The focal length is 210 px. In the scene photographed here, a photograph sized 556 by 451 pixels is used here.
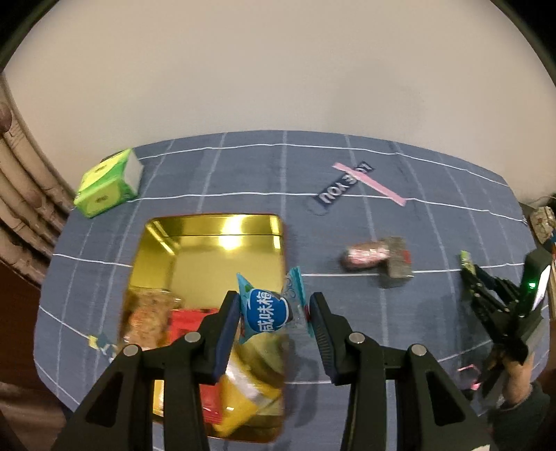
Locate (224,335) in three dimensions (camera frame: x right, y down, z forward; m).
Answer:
(-0.021, 0.040, 0.080)

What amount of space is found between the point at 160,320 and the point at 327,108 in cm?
42.9

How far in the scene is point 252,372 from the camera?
166mm

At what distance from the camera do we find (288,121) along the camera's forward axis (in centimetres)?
37.6

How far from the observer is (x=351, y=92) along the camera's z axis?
30.7 centimetres

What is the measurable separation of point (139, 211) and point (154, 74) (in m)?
0.28

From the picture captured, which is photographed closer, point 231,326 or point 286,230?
point 231,326

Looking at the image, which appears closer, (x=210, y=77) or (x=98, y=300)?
(x=98, y=300)

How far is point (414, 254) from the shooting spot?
0.822 feet

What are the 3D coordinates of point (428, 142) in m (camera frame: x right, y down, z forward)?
(0.356, -0.222, 0.357)

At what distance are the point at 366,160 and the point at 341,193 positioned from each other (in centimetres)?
10.6

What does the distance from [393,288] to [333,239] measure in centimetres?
10.1

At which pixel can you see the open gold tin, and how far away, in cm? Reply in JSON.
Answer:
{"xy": [215, 226], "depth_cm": 25.7}

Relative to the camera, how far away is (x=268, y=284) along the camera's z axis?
0.796ft

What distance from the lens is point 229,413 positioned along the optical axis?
138 mm

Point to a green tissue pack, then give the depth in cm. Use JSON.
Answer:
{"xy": [107, 183], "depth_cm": 27.4}

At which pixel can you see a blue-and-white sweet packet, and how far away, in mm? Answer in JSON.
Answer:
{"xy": [267, 312], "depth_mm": 105}

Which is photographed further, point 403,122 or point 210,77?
point 403,122

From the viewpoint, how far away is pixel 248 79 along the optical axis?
304mm

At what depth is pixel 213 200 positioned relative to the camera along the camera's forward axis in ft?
1.01

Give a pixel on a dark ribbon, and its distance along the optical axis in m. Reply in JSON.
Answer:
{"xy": [347, 187], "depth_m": 0.312}
